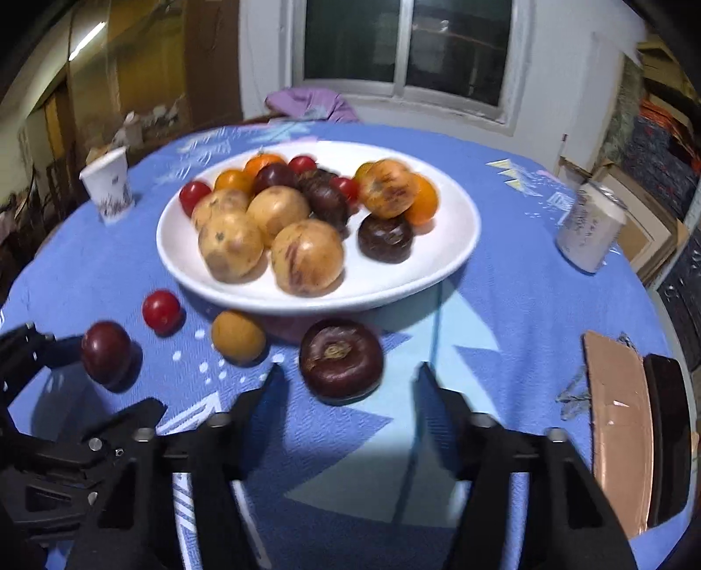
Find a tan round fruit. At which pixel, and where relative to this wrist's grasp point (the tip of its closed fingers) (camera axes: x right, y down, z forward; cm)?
(238, 336), offset (-5.6, -1.8, -0.8)

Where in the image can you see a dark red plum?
(106, 351)

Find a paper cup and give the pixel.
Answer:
[110,187]

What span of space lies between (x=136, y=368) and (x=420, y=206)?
22.4cm

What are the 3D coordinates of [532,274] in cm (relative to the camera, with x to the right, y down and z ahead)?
(15.9, -2.2, 19.9)

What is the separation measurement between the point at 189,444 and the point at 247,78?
1566 mm

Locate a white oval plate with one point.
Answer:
(443, 254)

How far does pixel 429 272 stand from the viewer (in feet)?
0.507

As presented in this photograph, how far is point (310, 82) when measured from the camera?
1.081m

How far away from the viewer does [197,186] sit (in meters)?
0.183

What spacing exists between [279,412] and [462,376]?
9.9 cm

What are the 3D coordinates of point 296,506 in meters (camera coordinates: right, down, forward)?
(-0.024, 0.090, 0.091)

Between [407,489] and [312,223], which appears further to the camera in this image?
[312,223]

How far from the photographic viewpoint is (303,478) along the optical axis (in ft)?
0.329

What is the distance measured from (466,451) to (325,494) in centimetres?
6.8

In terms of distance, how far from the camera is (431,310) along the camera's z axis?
0.551 feet

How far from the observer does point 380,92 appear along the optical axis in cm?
106.7

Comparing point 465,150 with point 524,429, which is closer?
point 524,429

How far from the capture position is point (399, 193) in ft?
0.506

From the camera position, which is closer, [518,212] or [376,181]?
[376,181]

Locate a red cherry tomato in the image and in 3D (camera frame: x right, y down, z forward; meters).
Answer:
(161, 310), at (-0.113, 0.007, 0.132)

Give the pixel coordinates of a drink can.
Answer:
(592, 228)

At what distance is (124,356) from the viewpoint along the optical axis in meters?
0.110
